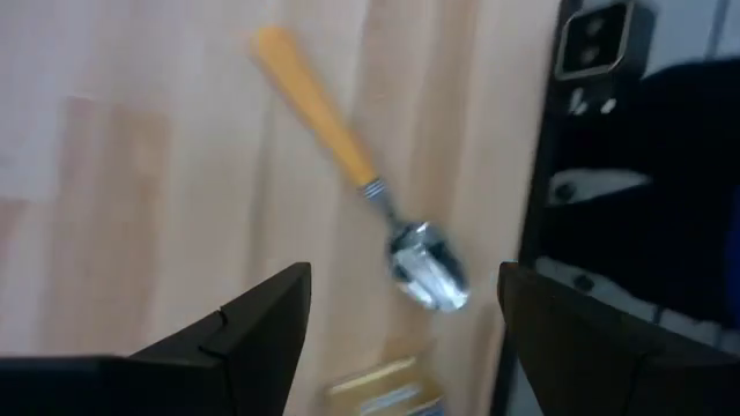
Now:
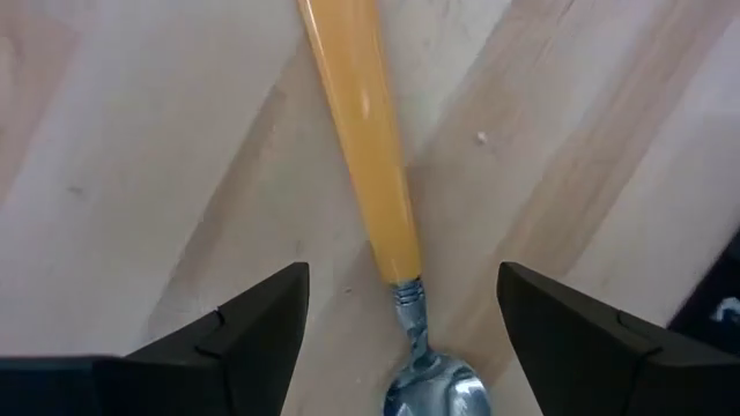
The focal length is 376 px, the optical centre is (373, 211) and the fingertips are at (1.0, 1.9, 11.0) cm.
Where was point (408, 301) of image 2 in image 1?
[376, 194]
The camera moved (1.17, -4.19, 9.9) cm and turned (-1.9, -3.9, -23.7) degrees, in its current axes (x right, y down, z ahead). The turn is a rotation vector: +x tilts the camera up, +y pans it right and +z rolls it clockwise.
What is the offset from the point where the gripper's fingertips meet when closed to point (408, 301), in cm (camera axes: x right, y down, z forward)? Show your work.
In image 1: (376, 194)
Lens distortion: small
Without the rotation = (376, 194) rotated by (1.9, 3.9, 23.7) degrees = (410, 190)
Disparity in y = 190 - 301 = -111 px
Pixels from centre = 190 - 211 = -21 px
Depth = (focal length · move down - pixels from centre · move ahead) / disparity = (376 · (-4.19) - (-21) · 9.9) / (-111) = (-1575.44 - (-207.9)) / (-111) = -1367.54 / (-111) = 12.3 cm
Right of the camera = (x - centre x) · depth / focal length = (408 - 373) · 12.3 / 376 = 1.1 cm
Down from the camera = (y - centre y) · depth / focal length = (301 - 211) · 12.3 / 376 = 2.9 cm
Offset = (right, down, depth) - fingertips = (1.1, 2.9, 12.3) - (1.0, 1.9, 11.0) = (0.1, 1.0, 1.3) cm
Between the fingers? maybe
